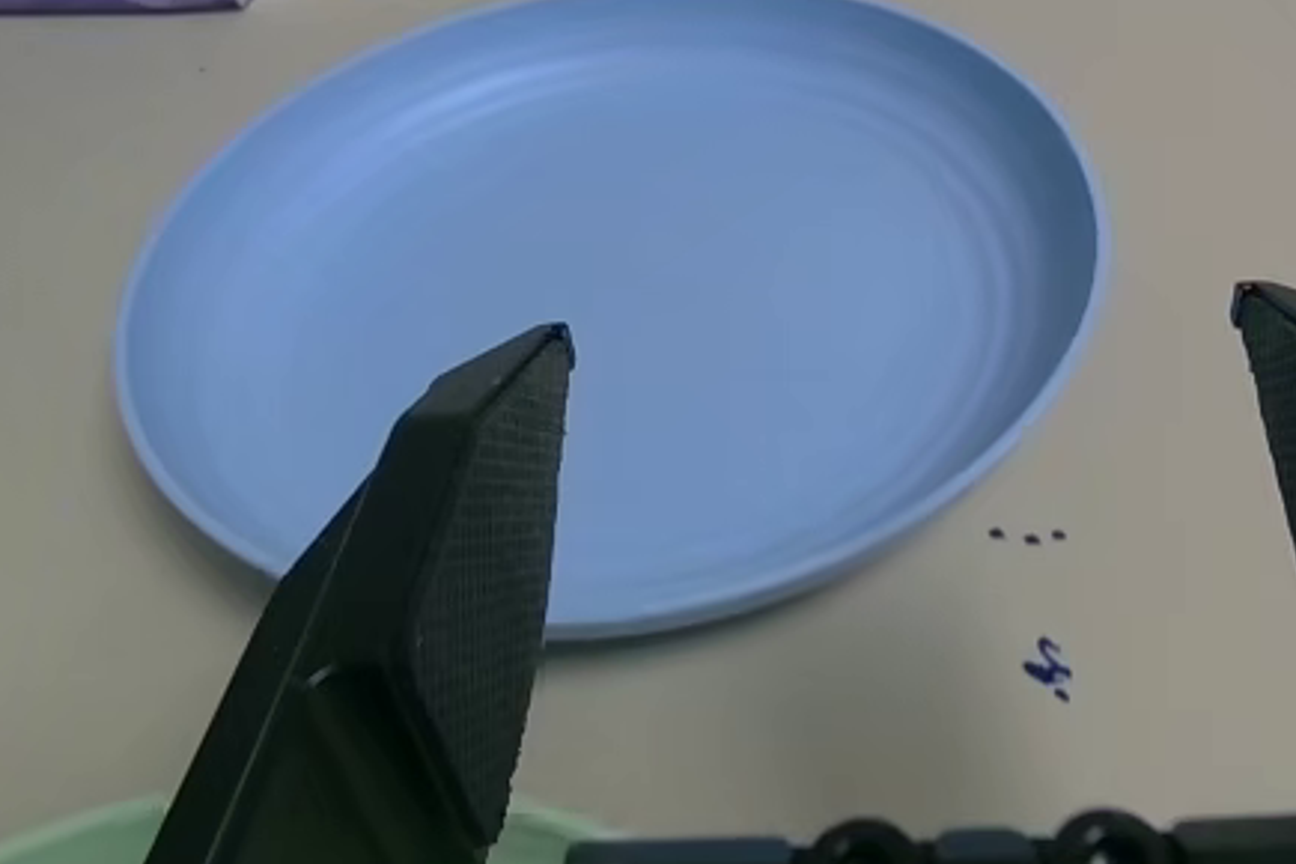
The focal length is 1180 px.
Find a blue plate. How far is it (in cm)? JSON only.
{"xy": [808, 227], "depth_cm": 27.0}
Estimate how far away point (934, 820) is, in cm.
17.4
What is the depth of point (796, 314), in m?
0.250
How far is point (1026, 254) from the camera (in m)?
0.253
